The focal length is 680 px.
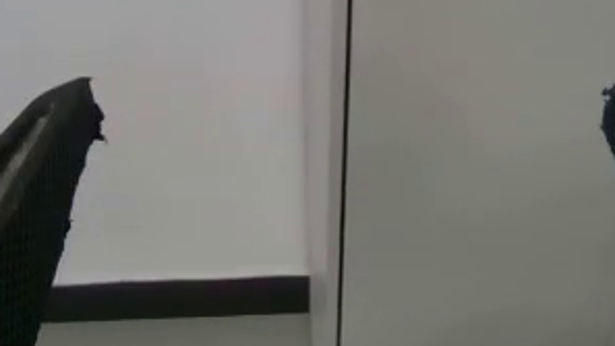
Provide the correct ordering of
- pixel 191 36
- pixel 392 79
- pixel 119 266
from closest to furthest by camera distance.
pixel 392 79 → pixel 191 36 → pixel 119 266

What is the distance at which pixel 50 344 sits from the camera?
2.777ft

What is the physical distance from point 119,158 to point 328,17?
0.430 m

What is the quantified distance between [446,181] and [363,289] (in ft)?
0.388

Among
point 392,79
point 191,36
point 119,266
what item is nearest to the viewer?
point 392,79

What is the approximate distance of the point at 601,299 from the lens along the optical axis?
22.13 inches

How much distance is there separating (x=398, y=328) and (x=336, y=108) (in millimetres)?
230

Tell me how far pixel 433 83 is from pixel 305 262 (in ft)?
1.580

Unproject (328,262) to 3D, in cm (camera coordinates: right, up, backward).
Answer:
(1.5, -6.5, -50.1)

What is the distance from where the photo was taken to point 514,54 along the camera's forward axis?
0.400m

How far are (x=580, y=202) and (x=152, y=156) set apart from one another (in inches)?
17.73

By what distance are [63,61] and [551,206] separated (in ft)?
1.567

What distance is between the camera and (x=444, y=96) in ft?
1.356

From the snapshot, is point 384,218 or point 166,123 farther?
point 166,123

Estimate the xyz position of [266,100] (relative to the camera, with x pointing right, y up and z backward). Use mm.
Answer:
(-45, 78, -706)

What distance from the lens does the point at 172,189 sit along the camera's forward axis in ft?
2.529

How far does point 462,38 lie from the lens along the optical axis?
38.9cm

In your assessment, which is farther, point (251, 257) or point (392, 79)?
point (251, 257)

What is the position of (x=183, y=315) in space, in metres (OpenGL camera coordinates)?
(-0.161, -0.183, -0.878)

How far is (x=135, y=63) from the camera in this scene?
671 millimetres

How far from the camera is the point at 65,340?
85.5 centimetres

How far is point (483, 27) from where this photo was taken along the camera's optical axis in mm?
386

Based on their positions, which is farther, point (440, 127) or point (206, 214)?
point (206, 214)
